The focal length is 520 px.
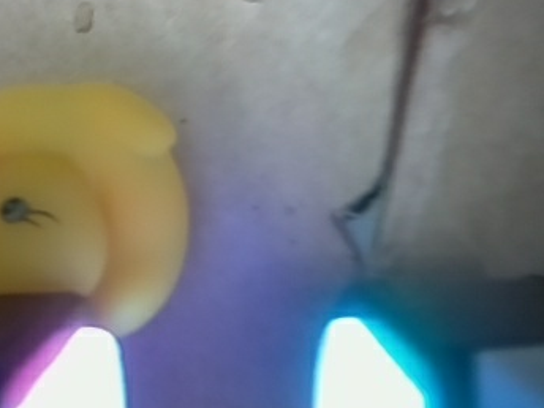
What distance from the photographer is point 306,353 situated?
82mm

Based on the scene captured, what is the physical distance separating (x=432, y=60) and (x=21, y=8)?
0.190 ft

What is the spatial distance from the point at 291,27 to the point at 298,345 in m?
0.046

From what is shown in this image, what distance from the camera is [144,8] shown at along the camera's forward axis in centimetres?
6.6

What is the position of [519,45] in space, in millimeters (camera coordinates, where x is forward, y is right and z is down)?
(79, 37, -24)

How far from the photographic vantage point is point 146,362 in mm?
76

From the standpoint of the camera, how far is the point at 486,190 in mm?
83

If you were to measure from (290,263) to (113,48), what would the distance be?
4.0 centimetres

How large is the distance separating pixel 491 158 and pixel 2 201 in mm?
70

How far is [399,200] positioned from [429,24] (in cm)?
2.6

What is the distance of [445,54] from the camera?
0.077 meters

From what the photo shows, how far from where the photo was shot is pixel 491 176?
83mm

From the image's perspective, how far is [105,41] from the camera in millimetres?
66

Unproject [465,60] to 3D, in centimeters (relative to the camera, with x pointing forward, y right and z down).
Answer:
(7.8, 2.9, -2.1)

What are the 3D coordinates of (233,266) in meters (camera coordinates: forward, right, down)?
(0.077, -0.005, 0.009)

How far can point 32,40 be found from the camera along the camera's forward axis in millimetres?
63

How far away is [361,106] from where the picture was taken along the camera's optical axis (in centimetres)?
7.6
